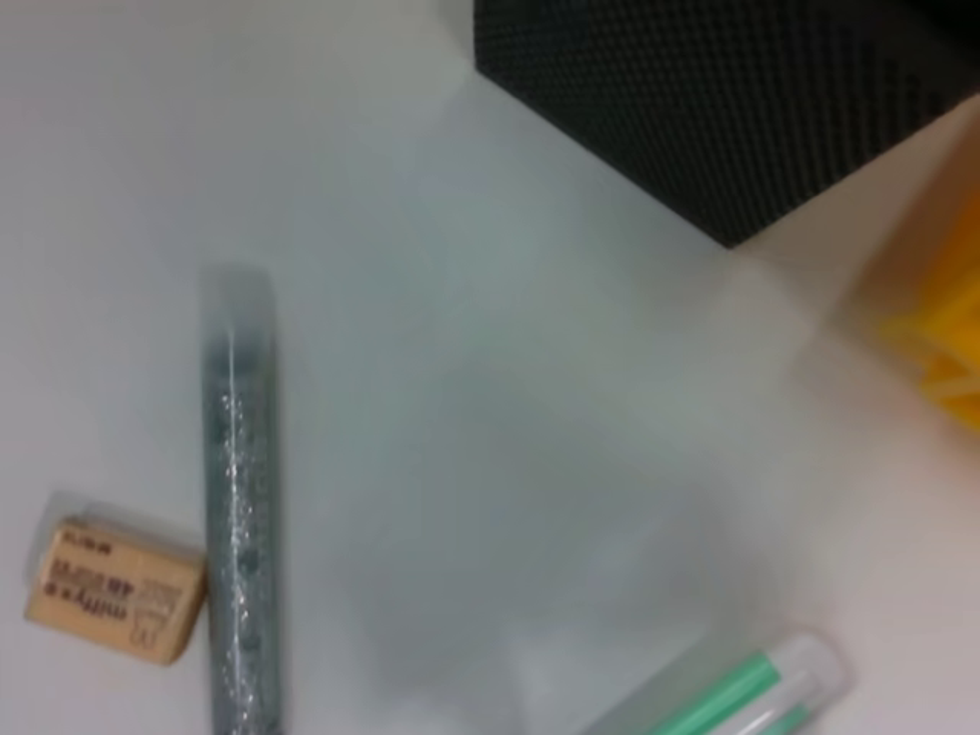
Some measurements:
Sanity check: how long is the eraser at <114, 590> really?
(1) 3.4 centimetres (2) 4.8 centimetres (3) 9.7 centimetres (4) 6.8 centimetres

1

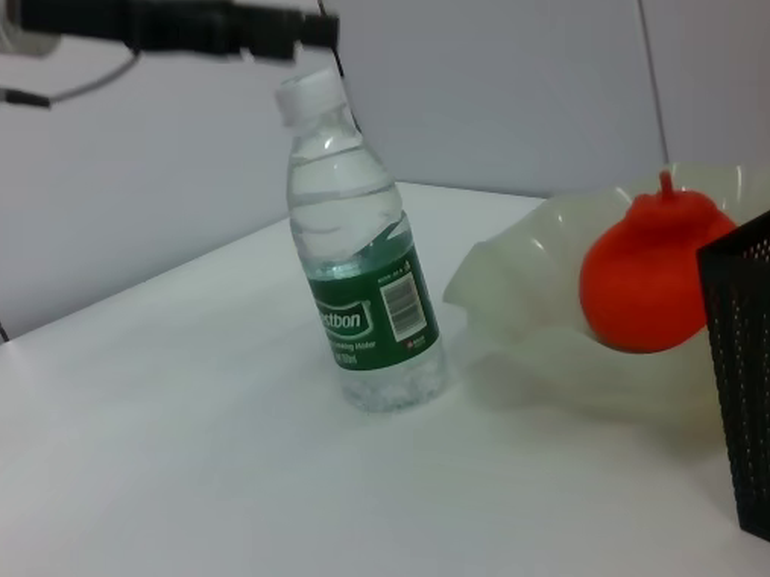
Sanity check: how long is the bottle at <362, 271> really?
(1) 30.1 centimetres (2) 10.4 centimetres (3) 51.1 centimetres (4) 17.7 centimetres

4

